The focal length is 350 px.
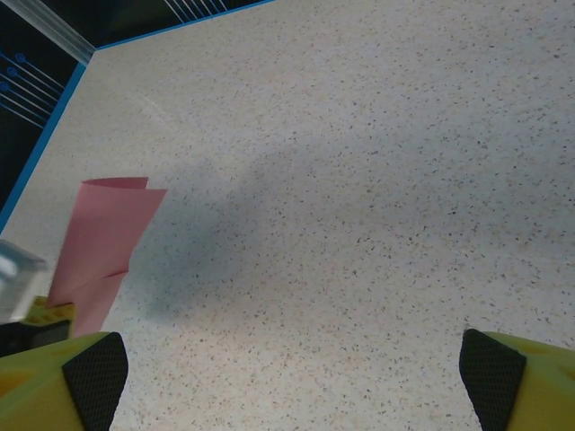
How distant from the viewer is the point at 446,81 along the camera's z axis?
0.362m

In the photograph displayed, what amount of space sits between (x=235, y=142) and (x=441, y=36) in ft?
0.896

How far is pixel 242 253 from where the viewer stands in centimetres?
39.6

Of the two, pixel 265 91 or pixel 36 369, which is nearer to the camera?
pixel 36 369

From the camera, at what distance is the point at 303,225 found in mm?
375

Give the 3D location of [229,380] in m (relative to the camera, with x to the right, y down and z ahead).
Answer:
(-0.059, 0.159, 0.346)

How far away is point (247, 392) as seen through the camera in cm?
33.2

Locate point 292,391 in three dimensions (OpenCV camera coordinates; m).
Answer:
(0.003, 0.154, 0.314)

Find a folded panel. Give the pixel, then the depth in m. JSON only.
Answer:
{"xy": [103, 243], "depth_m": 0.307}

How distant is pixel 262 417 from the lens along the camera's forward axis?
317 mm

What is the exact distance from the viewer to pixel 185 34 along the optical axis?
64.3cm

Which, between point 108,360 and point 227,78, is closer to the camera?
point 108,360

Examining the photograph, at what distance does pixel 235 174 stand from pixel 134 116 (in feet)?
0.963

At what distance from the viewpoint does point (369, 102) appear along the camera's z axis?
0.396 m

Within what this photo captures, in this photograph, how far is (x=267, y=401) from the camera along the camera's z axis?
32.1 centimetres

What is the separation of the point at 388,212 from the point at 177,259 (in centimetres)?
26.2

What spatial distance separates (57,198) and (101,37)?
0.424 meters

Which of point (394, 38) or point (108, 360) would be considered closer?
point (108, 360)
